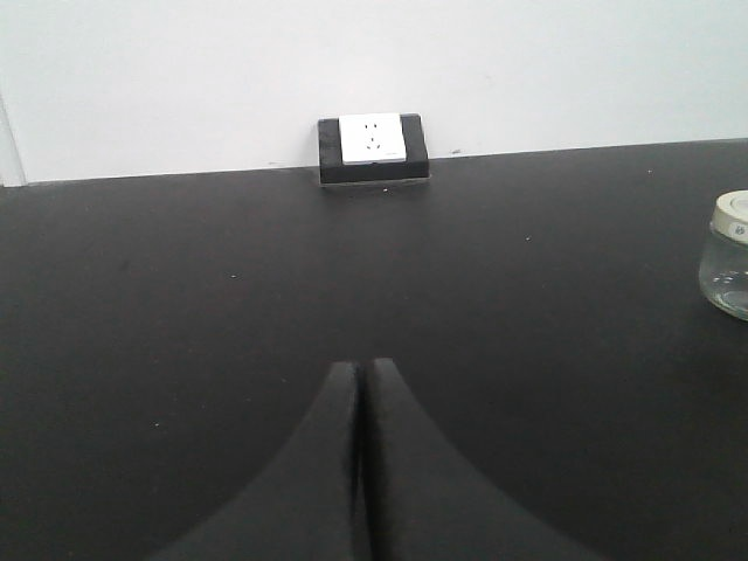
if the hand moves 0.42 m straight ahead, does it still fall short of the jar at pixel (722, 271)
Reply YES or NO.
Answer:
NO
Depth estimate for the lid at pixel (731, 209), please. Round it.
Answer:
The z-distance from the camera to the lid at pixel (731, 209) is 0.41 m.
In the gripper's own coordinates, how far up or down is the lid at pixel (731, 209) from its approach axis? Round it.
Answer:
The up/down offset of the lid at pixel (731, 209) from the tool axis, in the end effector's frame, is 0.05 m down.
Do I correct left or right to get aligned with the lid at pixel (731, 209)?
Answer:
With respect to the fingers, the lid at pixel (731, 209) is located on the right.
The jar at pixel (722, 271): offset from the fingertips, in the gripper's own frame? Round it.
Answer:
The fingertips will meet the jar at pixel (722, 271) after a gripper-frame move of 0.27 m to the right, 0.10 m down and 0.29 m forward.
